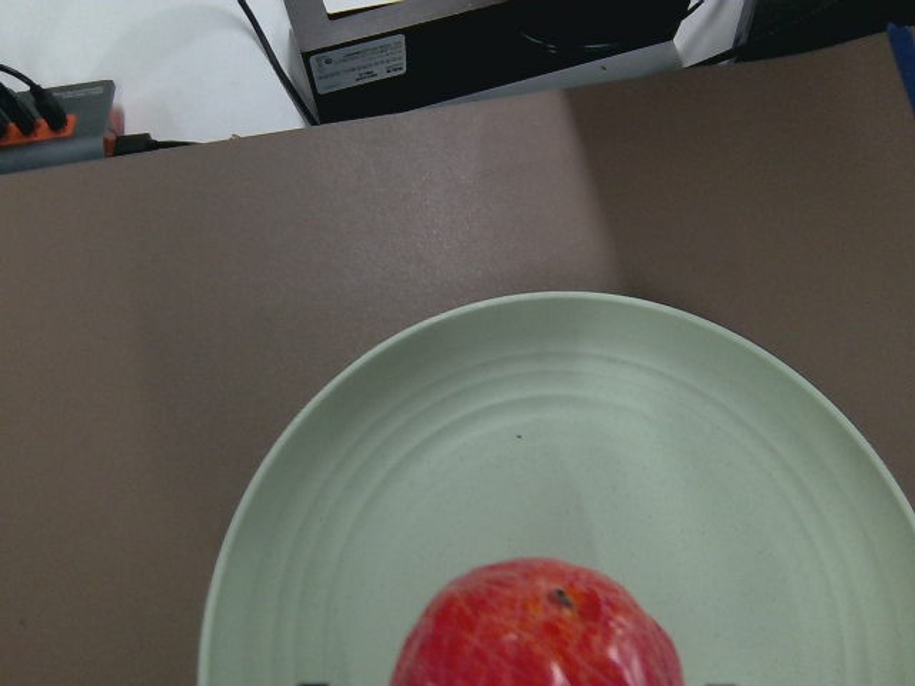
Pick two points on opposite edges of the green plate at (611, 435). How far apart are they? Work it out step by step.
True size ≈ 20.8 cm
Opposite edges: (248, 489), (898, 489)
Size in the image = 898 - 248 = 650 px
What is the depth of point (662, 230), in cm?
26.5
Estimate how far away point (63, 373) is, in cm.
24.3
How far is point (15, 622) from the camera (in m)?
0.22
